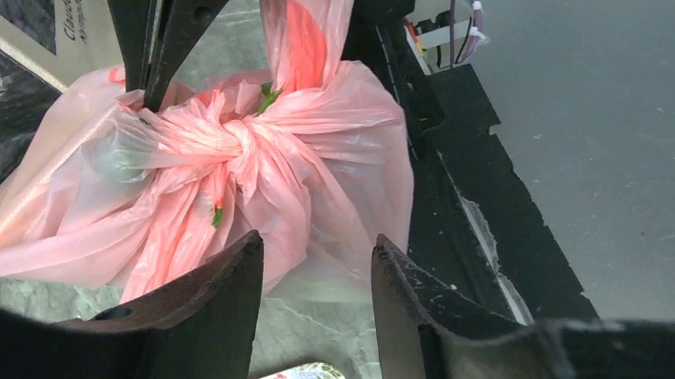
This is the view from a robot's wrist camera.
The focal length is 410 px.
Question: The bag at (268, 154), left or right of the fingertips, and how much? A rough figure will do.
Answer: Left: 19 mm

Question: If the gripper moves 15 mm in the direction it points, is it still short of the bag at (268, 154), or not? (yes/no)
Answer: Yes

